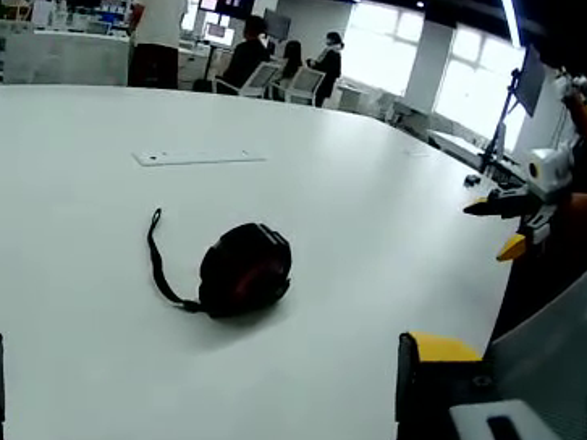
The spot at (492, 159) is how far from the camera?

Depth: 2232mm.

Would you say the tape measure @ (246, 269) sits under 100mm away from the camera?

No.

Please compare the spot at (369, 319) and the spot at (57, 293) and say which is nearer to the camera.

Going with the spot at (57, 293).

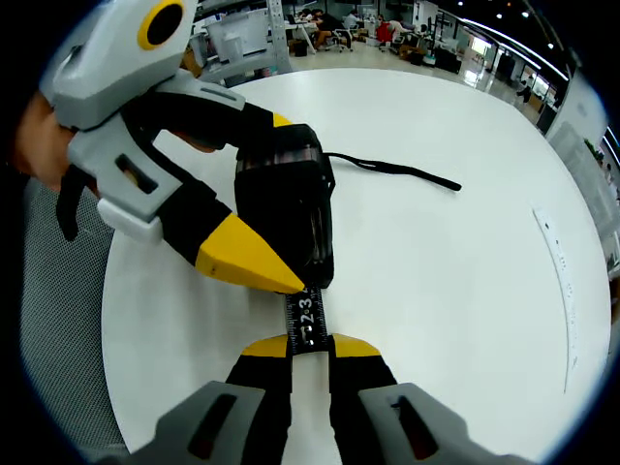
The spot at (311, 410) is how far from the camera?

Depth: 100mm.

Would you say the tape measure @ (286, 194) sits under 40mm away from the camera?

No.

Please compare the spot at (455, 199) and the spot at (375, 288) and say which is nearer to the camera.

Going with the spot at (375, 288).

